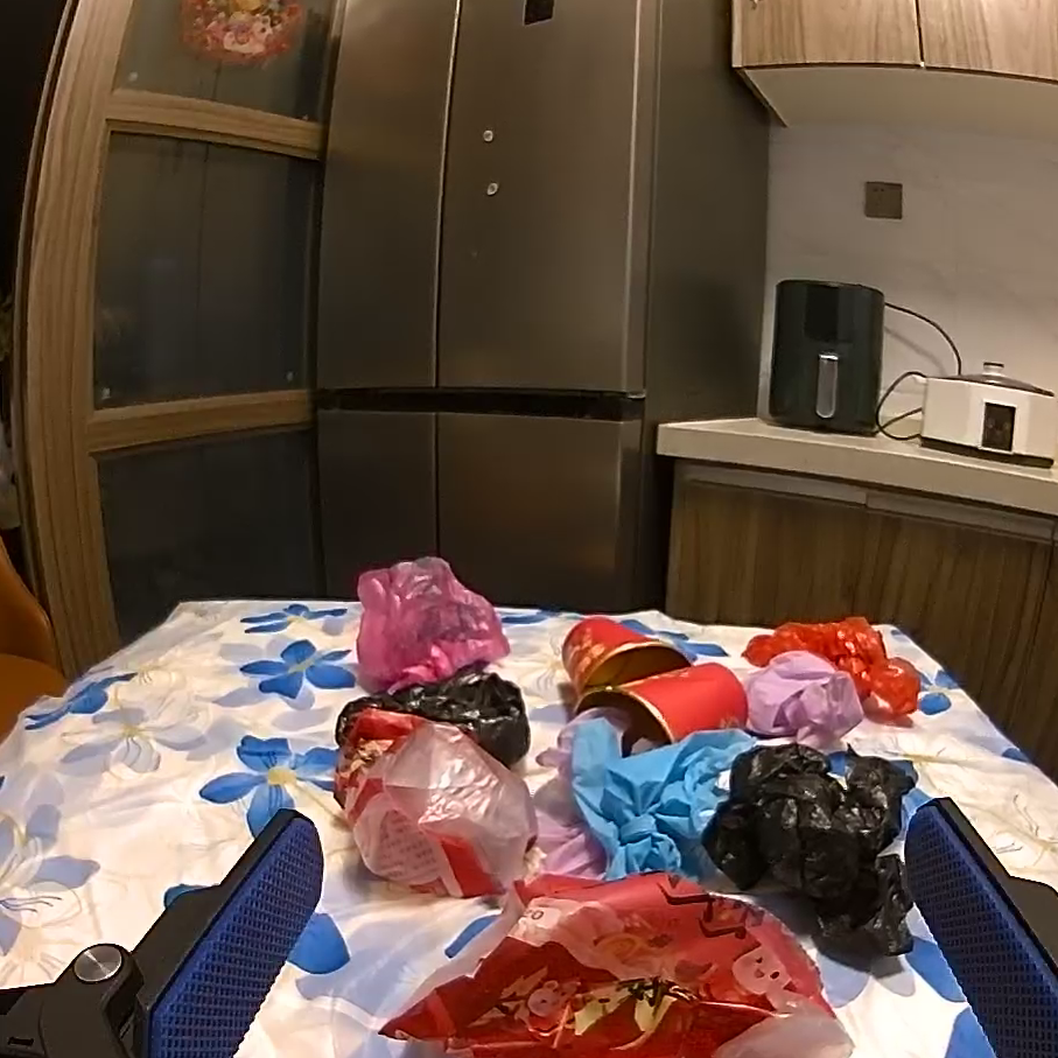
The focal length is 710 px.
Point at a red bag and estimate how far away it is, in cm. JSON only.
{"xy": [645, 1029], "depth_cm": 19.8}
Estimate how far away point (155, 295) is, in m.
1.008
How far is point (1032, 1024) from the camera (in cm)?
6.4
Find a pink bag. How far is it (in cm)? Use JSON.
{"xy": [425, 624], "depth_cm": 49.0}
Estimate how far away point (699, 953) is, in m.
0.213
